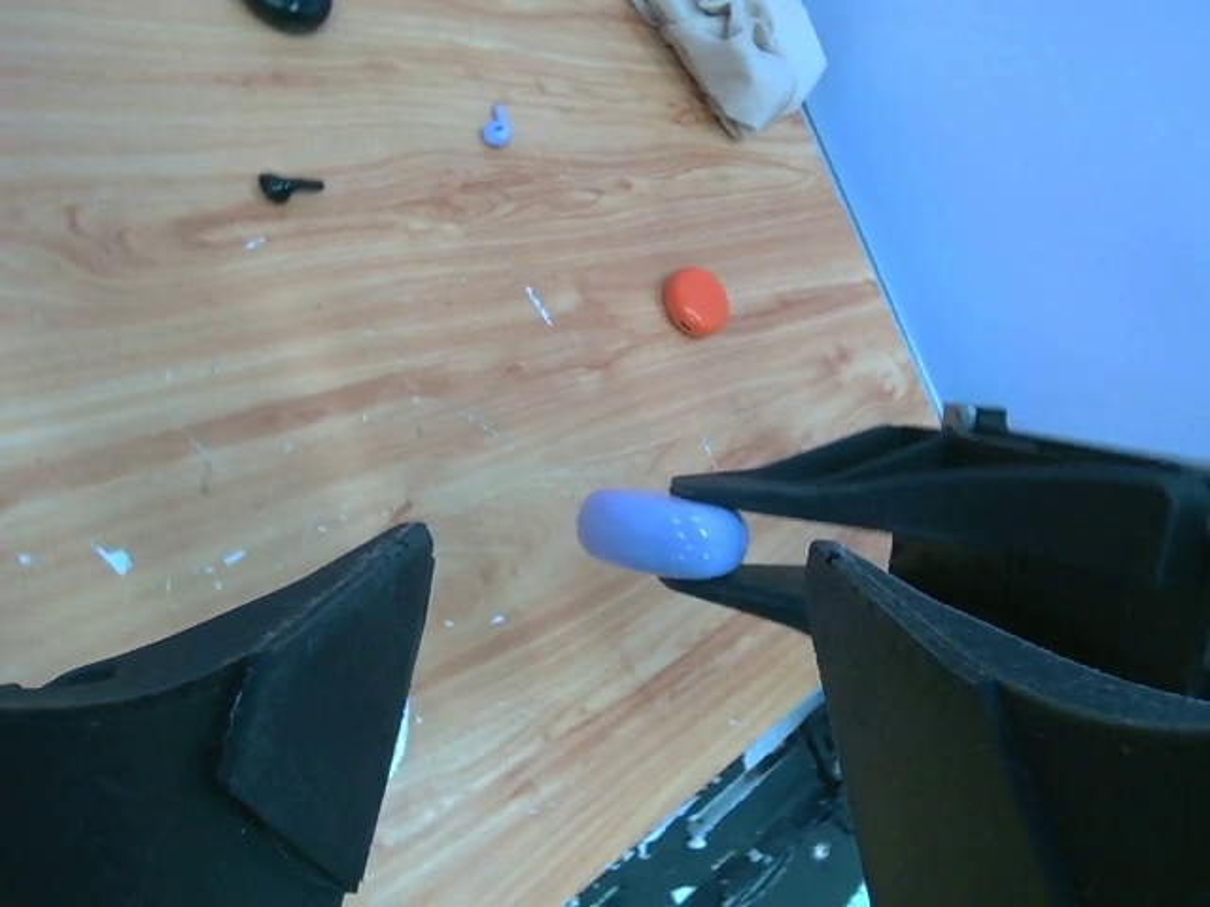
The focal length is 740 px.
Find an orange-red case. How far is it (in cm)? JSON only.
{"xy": [698, 301], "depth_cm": 49.9}
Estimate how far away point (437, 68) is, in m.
0.45
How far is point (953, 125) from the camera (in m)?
0.68
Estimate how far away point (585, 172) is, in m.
0.50
